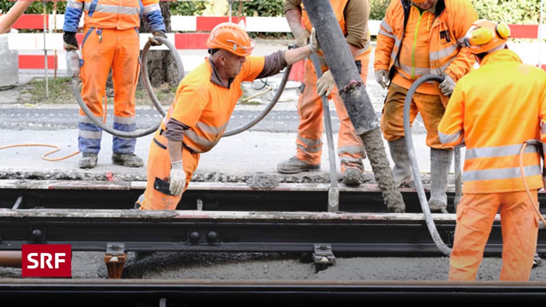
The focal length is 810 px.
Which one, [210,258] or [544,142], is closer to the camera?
[544,142]

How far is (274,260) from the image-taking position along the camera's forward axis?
593cm

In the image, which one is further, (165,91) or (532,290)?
(165,91)

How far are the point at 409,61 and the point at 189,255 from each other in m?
2.29

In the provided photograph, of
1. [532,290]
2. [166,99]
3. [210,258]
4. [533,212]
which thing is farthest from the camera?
[166,99]

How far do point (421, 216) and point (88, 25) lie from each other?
3.77 meters

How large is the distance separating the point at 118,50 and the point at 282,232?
9.76ft

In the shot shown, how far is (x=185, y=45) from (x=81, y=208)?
5800 millimetres

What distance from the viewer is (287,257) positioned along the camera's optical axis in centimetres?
596

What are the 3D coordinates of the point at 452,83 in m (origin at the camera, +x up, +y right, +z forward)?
(0.52, 1.33, 5.98)

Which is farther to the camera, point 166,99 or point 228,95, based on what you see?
point 166,99

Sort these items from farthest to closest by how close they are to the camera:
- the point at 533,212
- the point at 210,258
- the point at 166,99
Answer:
the point at 166,99, the point at 210,258, the point at 533,212

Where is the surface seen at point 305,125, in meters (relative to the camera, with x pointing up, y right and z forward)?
(0.25, 0.29, 7.34)

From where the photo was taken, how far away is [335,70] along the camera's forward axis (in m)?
5.83

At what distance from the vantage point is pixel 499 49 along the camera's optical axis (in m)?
4.87

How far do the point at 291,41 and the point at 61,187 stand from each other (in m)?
11.2

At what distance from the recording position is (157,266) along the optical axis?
5.81 metres

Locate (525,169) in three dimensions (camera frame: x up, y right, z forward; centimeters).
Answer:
(-10, 149, 477)

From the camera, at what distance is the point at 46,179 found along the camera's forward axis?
23.6 ft

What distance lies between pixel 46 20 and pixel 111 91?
254cm

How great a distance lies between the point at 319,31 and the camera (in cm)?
573

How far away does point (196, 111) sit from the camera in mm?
5348

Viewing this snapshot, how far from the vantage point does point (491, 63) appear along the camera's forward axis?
4.83 metres
